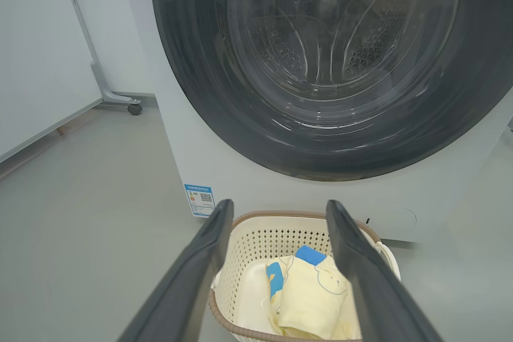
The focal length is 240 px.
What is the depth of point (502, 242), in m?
0.590
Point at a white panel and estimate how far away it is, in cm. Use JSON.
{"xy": [13, 74], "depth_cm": 75.6}
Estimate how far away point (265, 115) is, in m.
0.399
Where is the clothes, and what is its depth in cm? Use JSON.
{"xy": [308, 300], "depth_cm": 38.0}
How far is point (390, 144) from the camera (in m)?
0.371
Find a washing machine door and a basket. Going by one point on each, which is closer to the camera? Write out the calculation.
Washing machine door: pixel (358, 122), depth ≈ 39.8 cm
Basket: pixel (284, 215), depth ≈ 48.5 cm
Depths: 39.8 < 48.5
Closer to the camera: washing machine door
